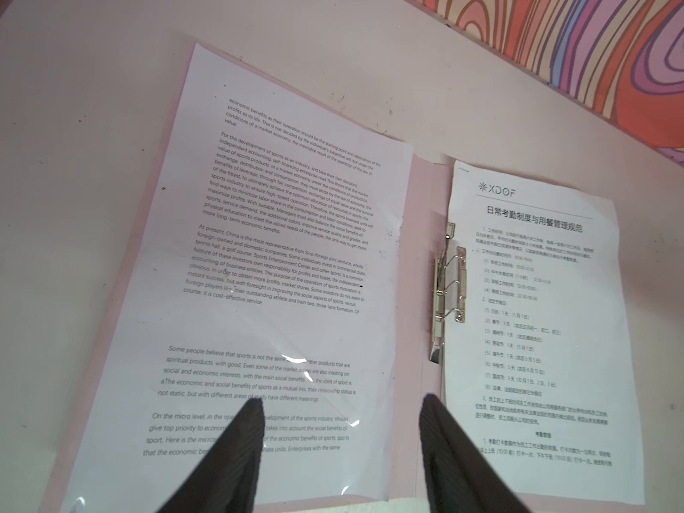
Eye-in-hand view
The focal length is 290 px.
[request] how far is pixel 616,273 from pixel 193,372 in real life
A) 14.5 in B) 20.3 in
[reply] B
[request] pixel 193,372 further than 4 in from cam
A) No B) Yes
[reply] B
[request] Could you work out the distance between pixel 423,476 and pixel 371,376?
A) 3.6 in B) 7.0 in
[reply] A
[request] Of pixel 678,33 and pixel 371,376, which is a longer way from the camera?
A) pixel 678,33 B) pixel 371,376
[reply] A
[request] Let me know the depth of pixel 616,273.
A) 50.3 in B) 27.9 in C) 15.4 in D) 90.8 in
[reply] C
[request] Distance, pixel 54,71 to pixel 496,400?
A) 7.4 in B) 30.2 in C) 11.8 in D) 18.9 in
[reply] D
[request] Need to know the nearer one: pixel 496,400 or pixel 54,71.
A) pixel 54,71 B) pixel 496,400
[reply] A
